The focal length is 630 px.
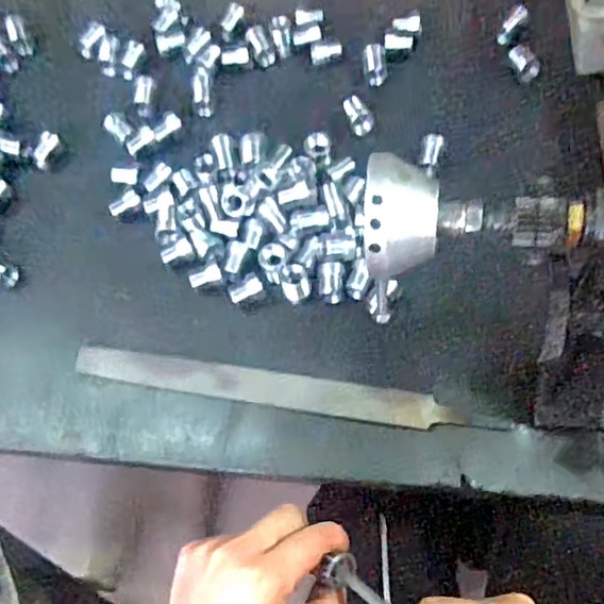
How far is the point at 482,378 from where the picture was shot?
0.406 metres

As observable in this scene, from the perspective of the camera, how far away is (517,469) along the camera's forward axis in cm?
38.4

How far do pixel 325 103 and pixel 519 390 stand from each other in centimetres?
29.4

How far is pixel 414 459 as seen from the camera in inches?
15.60

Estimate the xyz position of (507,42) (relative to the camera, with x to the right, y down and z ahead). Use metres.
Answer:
(0.176, -0.207, 0.556)

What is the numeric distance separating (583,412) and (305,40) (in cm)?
38.6

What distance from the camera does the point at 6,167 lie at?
557mm

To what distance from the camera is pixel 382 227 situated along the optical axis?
27.4 centimetres

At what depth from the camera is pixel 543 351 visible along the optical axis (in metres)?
0.400

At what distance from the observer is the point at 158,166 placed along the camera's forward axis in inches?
20.93

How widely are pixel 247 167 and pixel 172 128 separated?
8.6cm

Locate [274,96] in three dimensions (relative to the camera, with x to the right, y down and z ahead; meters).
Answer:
(-0.015, -0.160, 0.570)

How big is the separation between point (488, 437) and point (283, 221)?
0.696ft

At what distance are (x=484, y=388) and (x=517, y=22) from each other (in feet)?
1.060

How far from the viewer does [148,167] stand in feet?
1.750

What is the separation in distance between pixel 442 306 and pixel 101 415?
0.247 m

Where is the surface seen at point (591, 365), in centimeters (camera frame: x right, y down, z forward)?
(19.3, 4.3, 39.4)

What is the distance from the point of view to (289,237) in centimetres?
47.7
